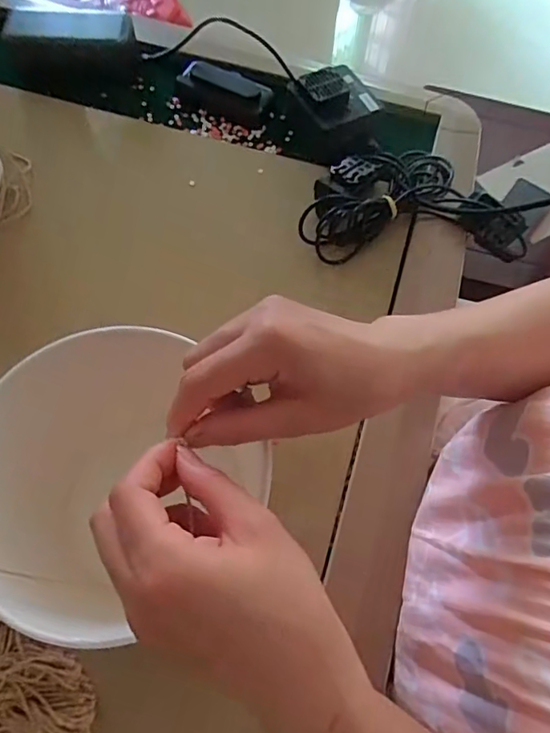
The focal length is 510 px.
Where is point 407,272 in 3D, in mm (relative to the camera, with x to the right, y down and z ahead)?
(139, -99, 540)

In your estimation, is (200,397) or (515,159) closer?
(200,397)

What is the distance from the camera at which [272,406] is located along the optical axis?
9.73 inches

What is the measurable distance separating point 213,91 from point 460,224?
0.298 metres

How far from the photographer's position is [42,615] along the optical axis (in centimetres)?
24.4

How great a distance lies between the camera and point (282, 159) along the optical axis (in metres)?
0.524

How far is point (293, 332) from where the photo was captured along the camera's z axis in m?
0.240

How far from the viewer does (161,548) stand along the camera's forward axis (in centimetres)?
19.1

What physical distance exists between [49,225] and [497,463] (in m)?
0.489

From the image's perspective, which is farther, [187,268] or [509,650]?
[187,268]

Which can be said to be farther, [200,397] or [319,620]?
[200,397]

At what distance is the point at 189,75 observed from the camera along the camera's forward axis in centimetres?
55.2

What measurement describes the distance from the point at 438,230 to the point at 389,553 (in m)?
0.310

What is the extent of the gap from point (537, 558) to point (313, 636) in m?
0.142

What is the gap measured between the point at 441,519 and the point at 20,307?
1.615 ft

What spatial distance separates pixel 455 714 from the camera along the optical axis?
28.6 centimetres

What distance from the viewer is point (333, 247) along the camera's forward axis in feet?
1.575

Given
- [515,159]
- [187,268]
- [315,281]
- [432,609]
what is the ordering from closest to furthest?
[432,609]
[315,281]
[187,268]
[515,159]

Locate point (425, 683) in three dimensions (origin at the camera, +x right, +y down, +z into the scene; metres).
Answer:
(0.094, 0.198, 0.321)

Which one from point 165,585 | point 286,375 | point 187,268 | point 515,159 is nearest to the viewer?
point 165,585

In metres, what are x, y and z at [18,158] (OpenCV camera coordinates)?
(-0.259, -0.210, 0.518)

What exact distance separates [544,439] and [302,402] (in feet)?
0.504

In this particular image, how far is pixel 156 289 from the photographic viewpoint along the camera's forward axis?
0.585m
